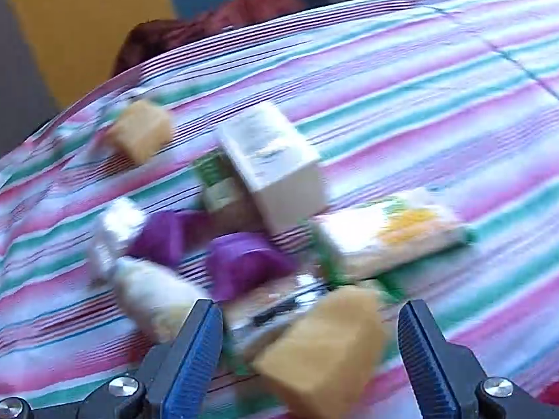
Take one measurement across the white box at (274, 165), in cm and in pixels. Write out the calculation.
Real span ≈ 5.6 cm
Opposite edges: (243, 184), (311, 145)
Apparent span = √((311 - 243)² + (184 - 145)²) = 78 px
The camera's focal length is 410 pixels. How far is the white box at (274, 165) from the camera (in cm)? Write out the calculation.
Distance = focal length · real span / apparent span = 410 · 5.6 / 78 = 29.4 cm
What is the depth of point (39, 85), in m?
0.845
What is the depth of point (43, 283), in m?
0.315
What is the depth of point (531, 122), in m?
0.330
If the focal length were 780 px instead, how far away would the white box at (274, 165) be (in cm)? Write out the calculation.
Distance = focal length · real span / apparent span = 780 · 5.6 / 78 = 56.0 cm
